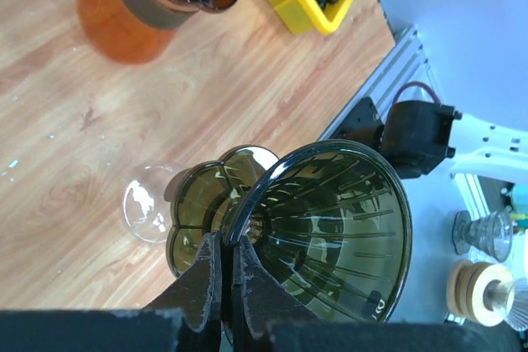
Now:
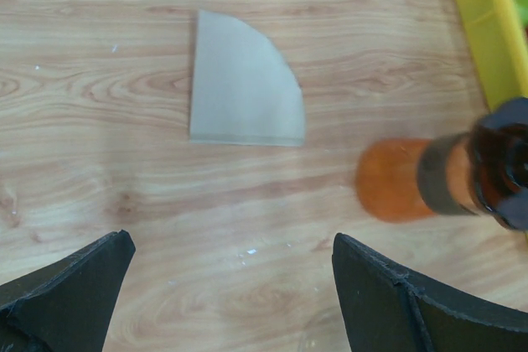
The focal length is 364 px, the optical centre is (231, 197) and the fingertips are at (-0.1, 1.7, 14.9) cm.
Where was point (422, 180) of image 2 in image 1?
out of view
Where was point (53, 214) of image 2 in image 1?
out of view
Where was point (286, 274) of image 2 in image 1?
[68, 166]
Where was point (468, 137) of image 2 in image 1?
out of view
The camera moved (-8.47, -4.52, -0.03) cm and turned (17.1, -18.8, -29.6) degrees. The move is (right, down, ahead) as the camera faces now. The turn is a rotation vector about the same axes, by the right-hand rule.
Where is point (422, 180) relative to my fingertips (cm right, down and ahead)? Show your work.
In image 1: out of view, so can't triangulate
Depth by eye ≈ 30.1 cm
Right of the camera ≈ 16.0 cm
Down from the camera ≈ -1.4 cm
Offset = (right, down, depth) − fingertips = (16.0, -1.4, 30.1) − (-0.1, 1.7, 14.9) = (16.1, -3.1, 15.2) cm
Between the fingers? no
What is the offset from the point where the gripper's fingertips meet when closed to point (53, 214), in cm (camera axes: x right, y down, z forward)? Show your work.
In image 1: out of view, so can't triangulate
Depth by eye ≈ 29.6 cm
Right of the camera = (x − centre x) × depth / focal length = (53 − 231) × 29.6 / 364 = -14.5 cm
Down from the camera = (y − centre y) × depth / focal length = (214 − 197) × 29.6 / 364 = 1.4 cm
Offset = (right, down, depth) − fingertips = (-14.5, 1.4, 29.6) − (-0.1, 1.7, 14.9) = (-14.4, -0.3, 14.7) cm
Between the fingers? no
